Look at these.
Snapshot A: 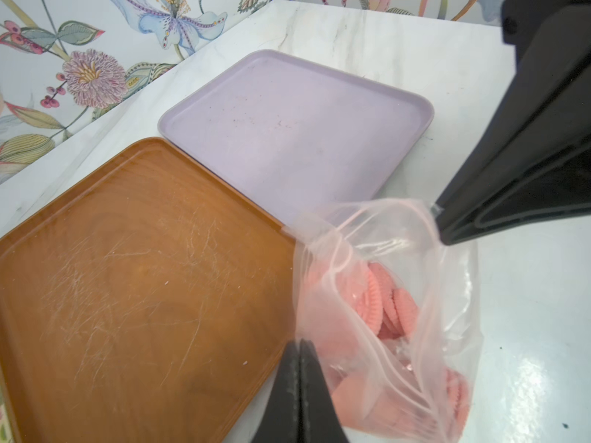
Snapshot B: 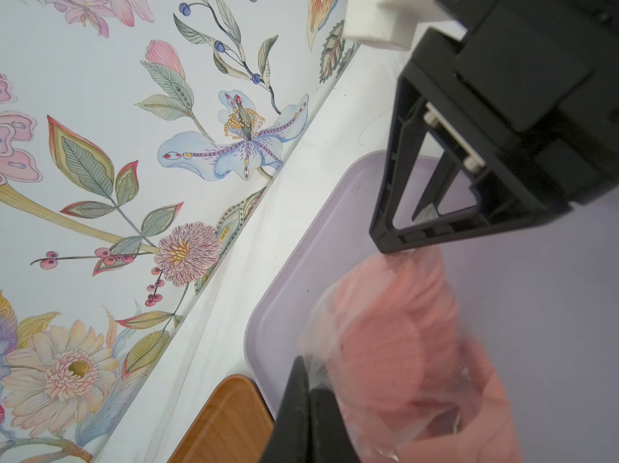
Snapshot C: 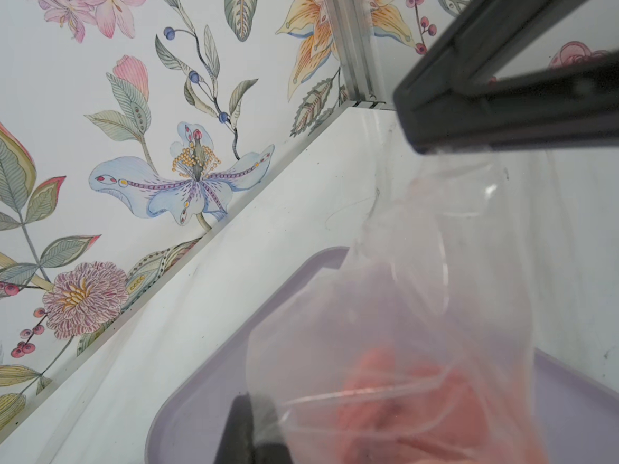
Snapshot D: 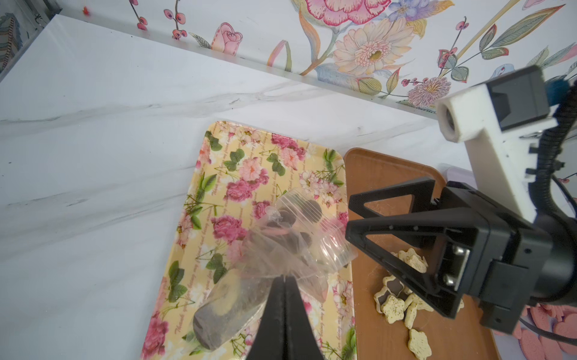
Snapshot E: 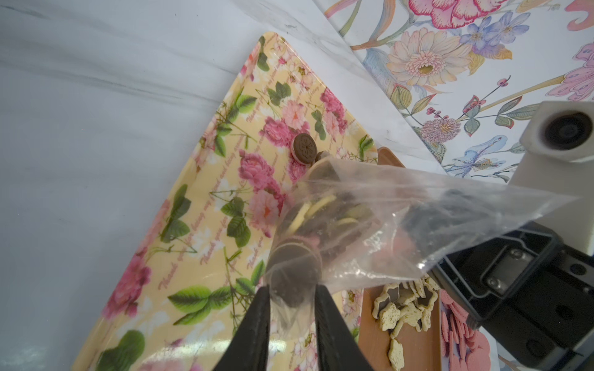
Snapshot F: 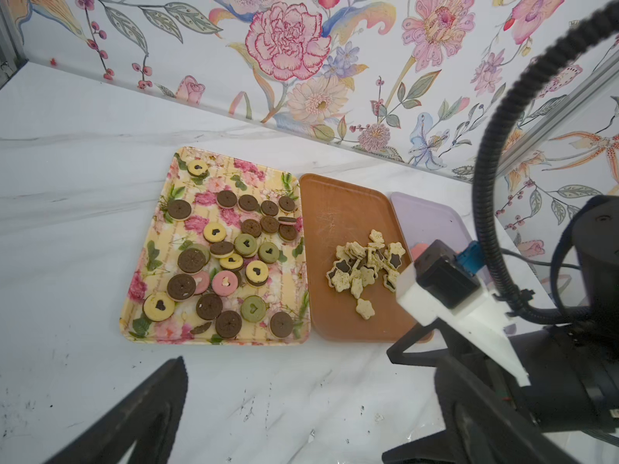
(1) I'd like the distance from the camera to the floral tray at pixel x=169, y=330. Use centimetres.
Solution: about 29.4 centimetres
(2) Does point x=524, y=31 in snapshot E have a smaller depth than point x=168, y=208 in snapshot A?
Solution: no
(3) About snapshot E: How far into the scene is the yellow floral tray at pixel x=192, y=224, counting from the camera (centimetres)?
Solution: about 14.6 centimetres
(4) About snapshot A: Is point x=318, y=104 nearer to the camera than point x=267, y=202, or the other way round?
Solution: point x=267, y=202
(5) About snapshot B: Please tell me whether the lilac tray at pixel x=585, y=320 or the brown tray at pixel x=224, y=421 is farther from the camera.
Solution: the brown tray
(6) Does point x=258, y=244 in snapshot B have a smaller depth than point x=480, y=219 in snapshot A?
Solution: no
